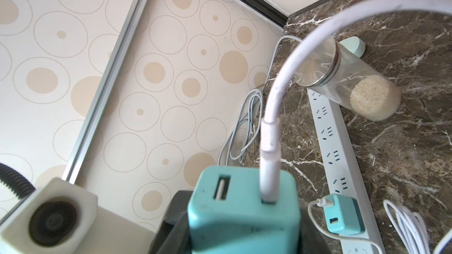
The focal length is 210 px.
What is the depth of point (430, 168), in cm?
26.0
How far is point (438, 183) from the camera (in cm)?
25.0
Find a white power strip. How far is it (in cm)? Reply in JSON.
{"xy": [342, 172], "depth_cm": 32.6}
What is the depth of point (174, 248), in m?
0.070
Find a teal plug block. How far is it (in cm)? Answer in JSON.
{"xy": [244, 232], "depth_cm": 7.0}
